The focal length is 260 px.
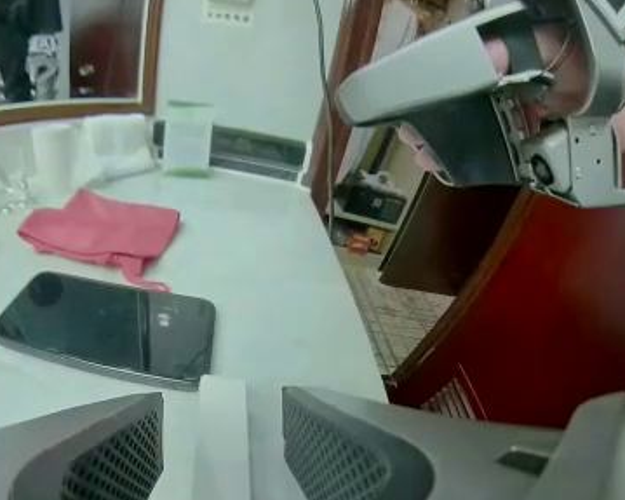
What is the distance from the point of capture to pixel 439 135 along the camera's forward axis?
0.474ft

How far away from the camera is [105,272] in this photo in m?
0.19

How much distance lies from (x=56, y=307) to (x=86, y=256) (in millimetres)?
71

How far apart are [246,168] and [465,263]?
6.621 ft

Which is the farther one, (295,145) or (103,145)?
(295,145)

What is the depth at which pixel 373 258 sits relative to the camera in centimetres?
204.3

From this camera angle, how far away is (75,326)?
12.8 centimetres

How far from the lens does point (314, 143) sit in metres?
0.56

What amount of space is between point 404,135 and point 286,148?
1.420 feet

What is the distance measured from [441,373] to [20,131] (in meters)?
1.38

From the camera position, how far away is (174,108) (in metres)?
0.42

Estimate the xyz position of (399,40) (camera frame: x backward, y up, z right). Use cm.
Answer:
(-143.7, 125.0, 61.5)

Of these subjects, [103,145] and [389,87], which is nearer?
[389,87]

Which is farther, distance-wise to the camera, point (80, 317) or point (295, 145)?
point (295, 145)

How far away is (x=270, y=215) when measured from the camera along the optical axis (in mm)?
425

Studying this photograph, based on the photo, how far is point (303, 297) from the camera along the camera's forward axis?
274 mm

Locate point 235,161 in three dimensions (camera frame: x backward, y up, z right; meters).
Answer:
(-0.549, 0.199, -0.160)

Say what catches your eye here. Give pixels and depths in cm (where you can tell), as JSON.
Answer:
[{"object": "phone", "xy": [107, 328], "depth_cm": 14.1}, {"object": "bar", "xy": [223, 448]}]
